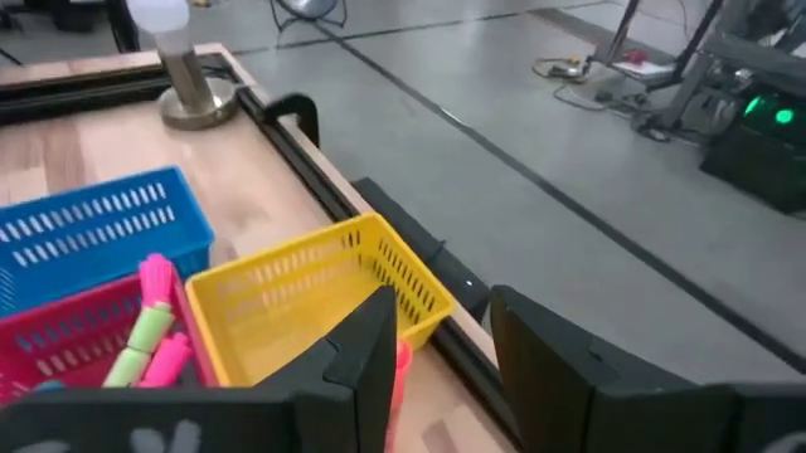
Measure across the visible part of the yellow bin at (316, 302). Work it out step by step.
Physical span ≈ 15.2 cm
Edge pixels: (206, 347), (427, 269)
Span in pixels = √((427 − 206)² + (347 − 269)²) = 234 px
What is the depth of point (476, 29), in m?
3.58
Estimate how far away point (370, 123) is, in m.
2.24
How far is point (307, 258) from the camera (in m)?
0.32
